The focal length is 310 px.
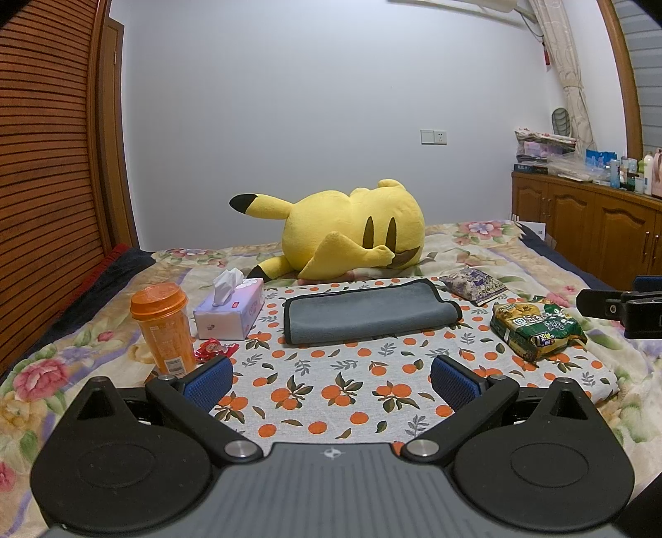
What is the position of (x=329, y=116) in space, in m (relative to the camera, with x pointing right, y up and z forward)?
(-0.036, 1.004, 1.615)

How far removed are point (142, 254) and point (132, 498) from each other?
3.517 ft

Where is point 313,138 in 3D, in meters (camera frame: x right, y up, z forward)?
(-0.125, 0.871, 1.660)

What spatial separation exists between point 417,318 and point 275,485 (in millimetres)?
475

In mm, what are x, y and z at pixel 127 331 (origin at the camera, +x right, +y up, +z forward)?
(-435, -93, 534)

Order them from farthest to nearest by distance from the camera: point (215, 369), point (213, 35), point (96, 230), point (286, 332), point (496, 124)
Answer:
point (496, 124) → point (213, 35) → point (96, 230) → point (286, 332) → point (215, 369)

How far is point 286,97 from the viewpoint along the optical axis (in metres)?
1.551

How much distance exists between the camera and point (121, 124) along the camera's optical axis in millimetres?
1443

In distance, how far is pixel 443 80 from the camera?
1540mm

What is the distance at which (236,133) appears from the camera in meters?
1.610

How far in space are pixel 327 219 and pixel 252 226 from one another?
3.934 feet

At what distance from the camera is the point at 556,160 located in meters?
1.310

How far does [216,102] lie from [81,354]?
1675 mm

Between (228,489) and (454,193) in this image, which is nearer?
(228,489)

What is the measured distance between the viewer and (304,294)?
2.217 feet

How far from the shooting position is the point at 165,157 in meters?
1.614

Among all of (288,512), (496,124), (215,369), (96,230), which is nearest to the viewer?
(288,512)

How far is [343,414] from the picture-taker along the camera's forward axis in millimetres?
338

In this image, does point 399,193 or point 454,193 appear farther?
point 454,193

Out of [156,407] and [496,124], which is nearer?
[156,407]

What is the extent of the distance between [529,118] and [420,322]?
207.6cm

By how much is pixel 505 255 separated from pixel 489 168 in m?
1.206

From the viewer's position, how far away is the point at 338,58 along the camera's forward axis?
4.837 ft
